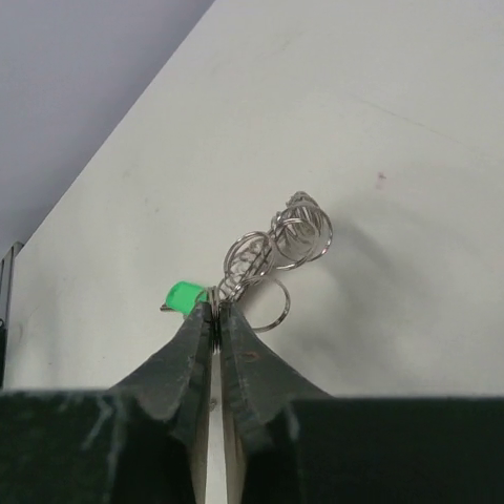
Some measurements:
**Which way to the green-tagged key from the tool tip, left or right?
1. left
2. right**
1.

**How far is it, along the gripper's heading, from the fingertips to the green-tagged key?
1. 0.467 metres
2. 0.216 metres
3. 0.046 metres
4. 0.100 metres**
4.

